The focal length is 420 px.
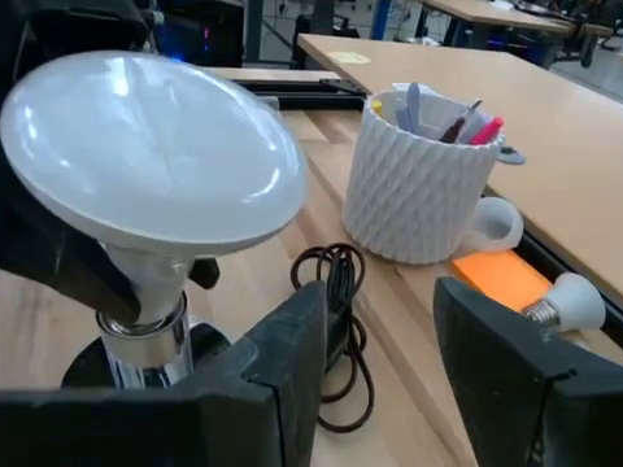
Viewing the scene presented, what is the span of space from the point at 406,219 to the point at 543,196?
302 mm

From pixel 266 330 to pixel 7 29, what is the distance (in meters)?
0.17

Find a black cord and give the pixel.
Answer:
(334,323)

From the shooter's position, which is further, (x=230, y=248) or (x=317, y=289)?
(x=230, y=248)

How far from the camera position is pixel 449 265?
1.259 feet

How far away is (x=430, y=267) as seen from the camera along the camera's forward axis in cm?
37.8

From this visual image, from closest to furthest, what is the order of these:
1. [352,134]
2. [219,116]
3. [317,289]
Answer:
[317,289] < [219,116] < [352,134]

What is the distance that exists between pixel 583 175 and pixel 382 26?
3.17m

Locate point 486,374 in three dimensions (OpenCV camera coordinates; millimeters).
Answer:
(31, 25, 73)

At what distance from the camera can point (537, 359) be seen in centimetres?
6.2

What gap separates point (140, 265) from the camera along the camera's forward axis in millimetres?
145

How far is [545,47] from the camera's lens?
9.071 feet

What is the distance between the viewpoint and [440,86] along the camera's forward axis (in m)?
0.88

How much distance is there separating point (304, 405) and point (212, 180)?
7.7cm

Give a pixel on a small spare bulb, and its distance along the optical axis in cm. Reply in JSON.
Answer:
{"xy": [569, 309], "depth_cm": 31.3}

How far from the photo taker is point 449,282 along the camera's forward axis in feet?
0.32

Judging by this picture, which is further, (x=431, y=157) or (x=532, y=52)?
(x=532, y=52)

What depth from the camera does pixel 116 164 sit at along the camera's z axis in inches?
4.74

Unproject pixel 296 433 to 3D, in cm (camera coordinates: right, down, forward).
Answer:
(-0.2, 3.4, 7.1)
